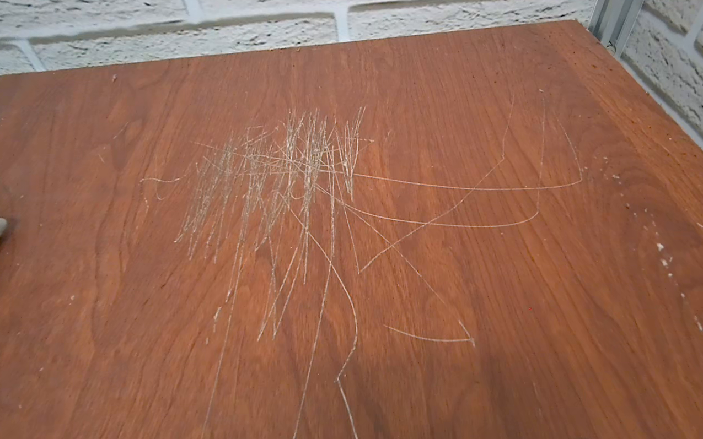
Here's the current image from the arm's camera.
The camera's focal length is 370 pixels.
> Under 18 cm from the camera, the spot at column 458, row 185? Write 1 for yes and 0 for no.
0
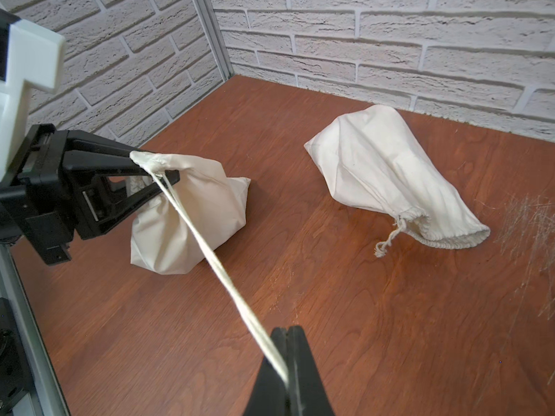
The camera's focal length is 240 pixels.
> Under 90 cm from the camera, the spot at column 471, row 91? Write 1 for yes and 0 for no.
1
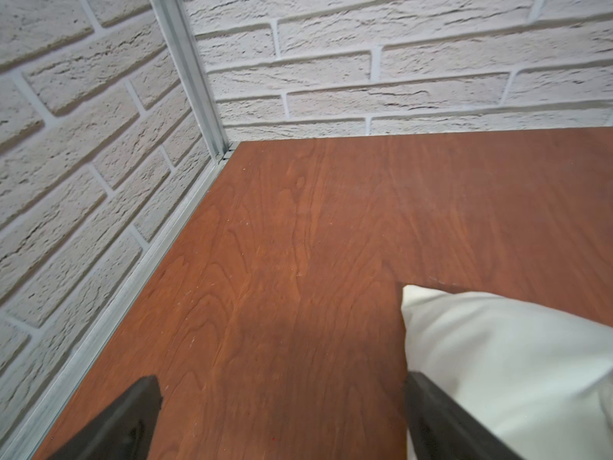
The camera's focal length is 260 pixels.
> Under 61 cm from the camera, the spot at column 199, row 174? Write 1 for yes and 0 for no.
1
